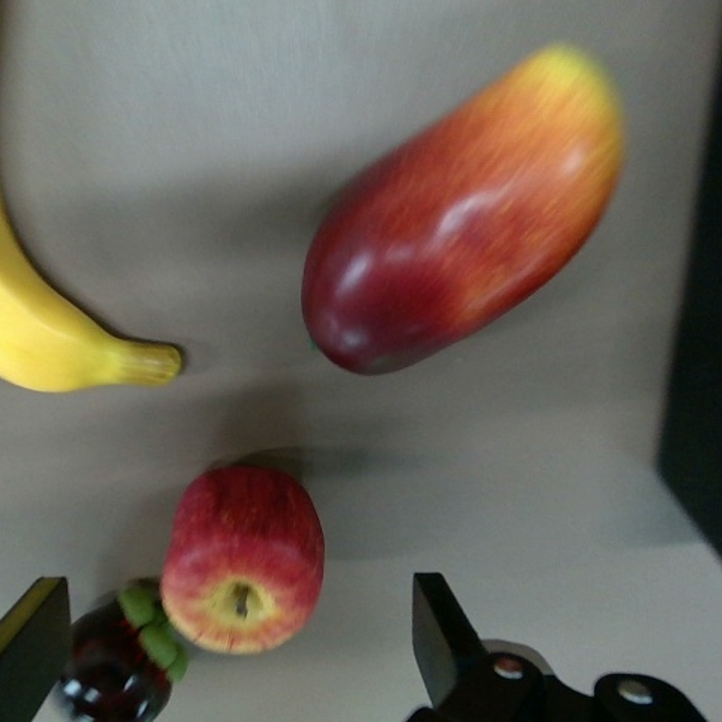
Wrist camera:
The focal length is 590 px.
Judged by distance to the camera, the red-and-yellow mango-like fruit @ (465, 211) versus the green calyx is closer.
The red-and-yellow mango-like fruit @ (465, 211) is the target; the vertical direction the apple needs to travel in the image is up.
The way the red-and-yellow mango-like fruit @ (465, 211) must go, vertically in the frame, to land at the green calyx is down.
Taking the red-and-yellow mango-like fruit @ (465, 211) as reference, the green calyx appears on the left side in the photo.
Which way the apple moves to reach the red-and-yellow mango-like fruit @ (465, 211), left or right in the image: right.
